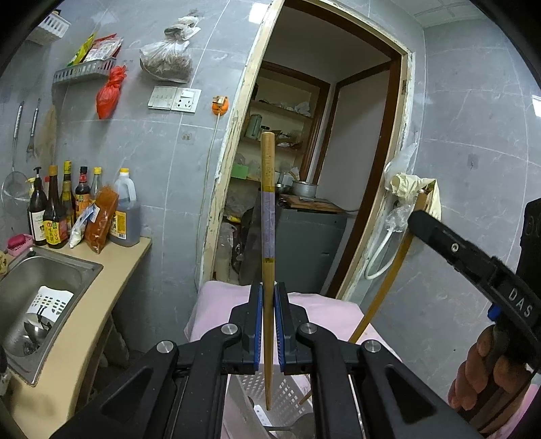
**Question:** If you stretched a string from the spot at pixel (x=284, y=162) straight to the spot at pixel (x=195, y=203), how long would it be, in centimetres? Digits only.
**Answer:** 152.5

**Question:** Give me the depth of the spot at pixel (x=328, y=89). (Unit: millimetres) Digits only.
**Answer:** 1642

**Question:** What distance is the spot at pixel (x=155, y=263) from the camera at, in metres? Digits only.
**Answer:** 0.724

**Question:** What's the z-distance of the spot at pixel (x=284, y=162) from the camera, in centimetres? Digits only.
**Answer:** 200.8

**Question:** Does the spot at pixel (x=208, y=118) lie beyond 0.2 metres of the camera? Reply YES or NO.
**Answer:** YES

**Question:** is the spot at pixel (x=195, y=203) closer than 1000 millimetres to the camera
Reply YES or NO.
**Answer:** YES

